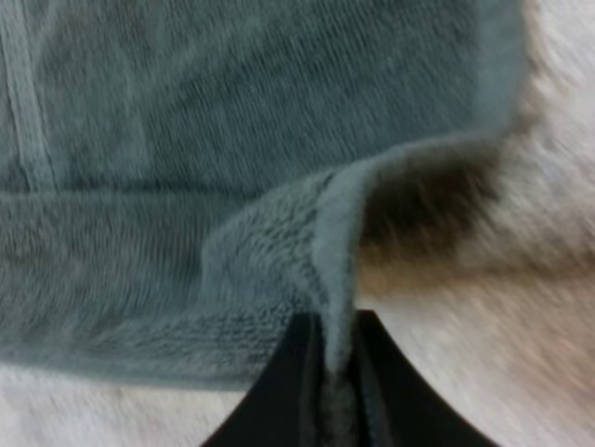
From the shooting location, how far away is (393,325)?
177 millimetres

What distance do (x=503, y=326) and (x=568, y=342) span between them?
0.017 m

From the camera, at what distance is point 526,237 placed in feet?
0.498

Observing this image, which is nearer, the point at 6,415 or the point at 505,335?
the point at 505,335

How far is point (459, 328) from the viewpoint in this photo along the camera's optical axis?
0.544ft

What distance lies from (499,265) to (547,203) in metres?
0.021

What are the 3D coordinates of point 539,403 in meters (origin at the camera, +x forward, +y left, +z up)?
(0.156, -0.064, -0.047)

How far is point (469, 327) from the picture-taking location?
164 mm

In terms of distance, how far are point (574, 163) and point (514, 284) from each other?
35 millimetres

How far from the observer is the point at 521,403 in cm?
15.9

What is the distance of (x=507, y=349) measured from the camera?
15.9 cm

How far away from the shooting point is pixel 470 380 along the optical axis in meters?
0.166

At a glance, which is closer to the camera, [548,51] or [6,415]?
[548,51]

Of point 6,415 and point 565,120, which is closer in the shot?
point 565,120

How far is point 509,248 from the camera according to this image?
0.154 meters

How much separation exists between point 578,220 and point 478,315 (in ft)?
0.123

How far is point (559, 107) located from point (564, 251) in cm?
3.7

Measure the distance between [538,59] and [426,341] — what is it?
0.277ft

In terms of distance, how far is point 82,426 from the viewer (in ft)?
0.901

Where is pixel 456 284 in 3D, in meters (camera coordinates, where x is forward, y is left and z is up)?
(0.164, -0.044, -0.015)

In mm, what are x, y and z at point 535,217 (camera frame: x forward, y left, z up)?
(150, -61, 4)
